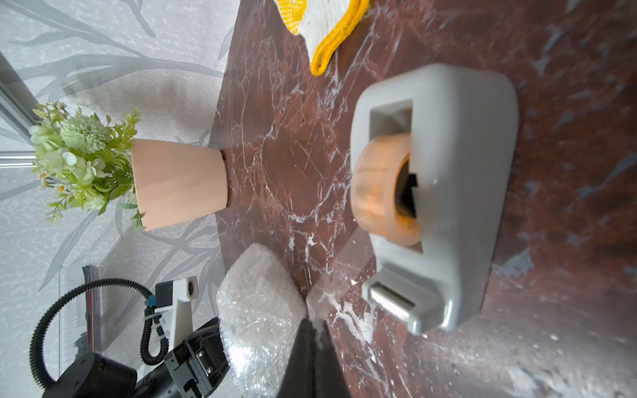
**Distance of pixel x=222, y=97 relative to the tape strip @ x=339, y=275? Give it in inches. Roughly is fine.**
Around 19 in

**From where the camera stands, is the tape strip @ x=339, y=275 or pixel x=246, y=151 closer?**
The tape strip @ x=339, y=275

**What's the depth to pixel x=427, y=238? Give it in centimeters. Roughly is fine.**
Around 10 cm

